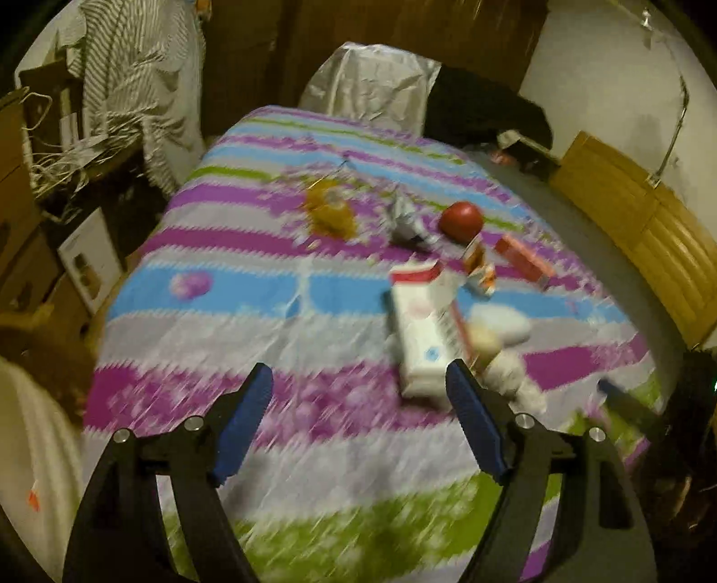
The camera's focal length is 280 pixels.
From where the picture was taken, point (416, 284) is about 26.1 cm away.
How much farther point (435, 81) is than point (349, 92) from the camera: 21.9 cm.
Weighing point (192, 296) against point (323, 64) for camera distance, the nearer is point (192, 296).
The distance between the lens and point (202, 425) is 6.6 cm.
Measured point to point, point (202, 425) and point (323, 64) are 205.9 cm apart.
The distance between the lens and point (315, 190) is 37.1 cm.
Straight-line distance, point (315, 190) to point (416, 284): 21.0 cm.
